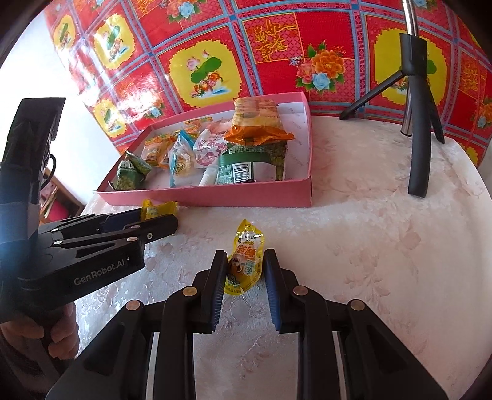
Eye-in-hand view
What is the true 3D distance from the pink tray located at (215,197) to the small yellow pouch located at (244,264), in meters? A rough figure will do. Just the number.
0.07

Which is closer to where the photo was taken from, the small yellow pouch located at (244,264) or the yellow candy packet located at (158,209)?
small yellow pouch

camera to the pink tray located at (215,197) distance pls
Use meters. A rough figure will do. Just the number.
0.15

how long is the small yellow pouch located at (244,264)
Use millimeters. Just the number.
45

